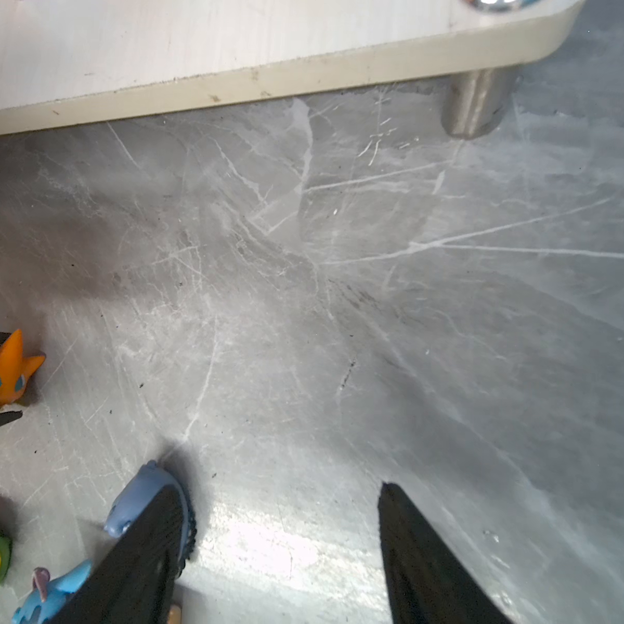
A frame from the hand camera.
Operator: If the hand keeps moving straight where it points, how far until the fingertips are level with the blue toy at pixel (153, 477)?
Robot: 5.3 centimetres
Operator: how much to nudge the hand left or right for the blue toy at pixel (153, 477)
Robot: Left by 6.2 centimetres
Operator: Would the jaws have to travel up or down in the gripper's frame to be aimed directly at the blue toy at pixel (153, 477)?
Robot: Down
